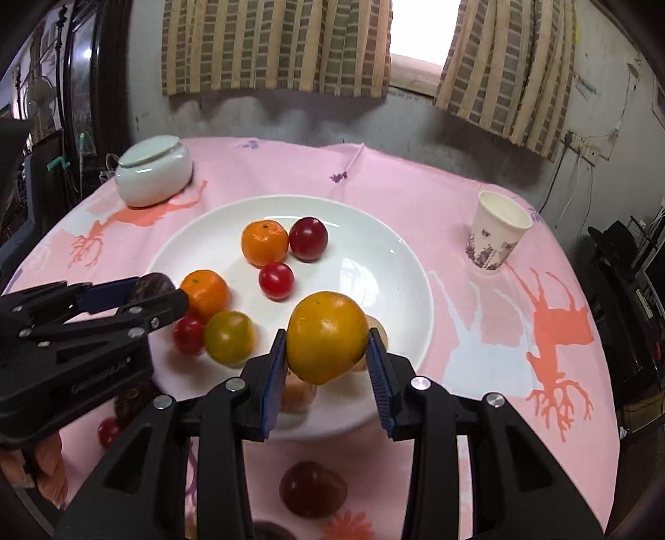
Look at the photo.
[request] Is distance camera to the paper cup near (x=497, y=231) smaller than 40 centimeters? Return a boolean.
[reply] True
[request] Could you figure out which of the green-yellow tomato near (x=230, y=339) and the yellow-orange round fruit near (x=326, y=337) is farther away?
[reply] green-yellow tomato
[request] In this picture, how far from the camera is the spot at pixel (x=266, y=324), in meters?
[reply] 0.20
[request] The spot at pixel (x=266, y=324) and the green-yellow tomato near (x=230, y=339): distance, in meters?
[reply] 0.05
